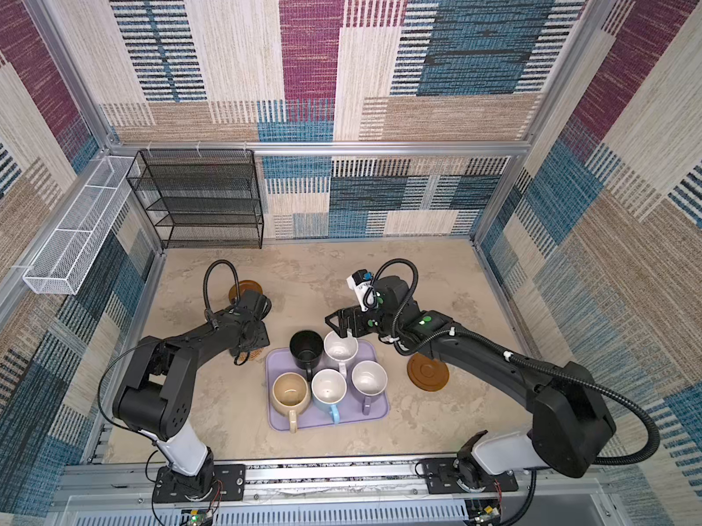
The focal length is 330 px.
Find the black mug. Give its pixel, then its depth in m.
(306, 346), 0.893 m
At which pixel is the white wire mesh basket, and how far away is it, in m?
(60, 265), 0.714 m
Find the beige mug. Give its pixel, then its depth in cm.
(290, 391), 86.9 cm
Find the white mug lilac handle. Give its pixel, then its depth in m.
(369, 378), 0.881 m
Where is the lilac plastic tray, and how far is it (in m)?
(328, 385), 0.871 m
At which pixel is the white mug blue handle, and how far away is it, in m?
(329, 386), 0.870 m
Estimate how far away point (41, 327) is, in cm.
71.9
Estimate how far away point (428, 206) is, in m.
1.17
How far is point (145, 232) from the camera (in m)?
1.17
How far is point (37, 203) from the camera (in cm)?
71.2
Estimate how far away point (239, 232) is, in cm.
122.8
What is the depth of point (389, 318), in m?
0.69
